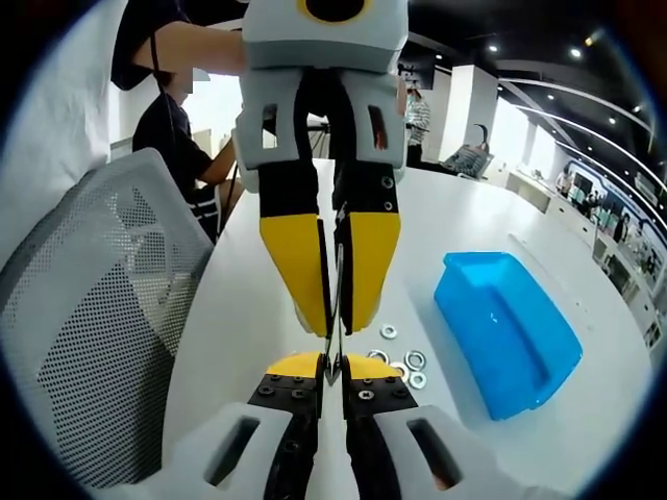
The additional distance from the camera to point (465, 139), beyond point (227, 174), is 97.1 in.
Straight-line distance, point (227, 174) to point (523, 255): 32.0 in.
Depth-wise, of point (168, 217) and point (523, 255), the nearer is point (168, 217).
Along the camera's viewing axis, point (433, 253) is 11.4 in out.
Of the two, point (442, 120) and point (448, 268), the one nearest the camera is point (448, 268).
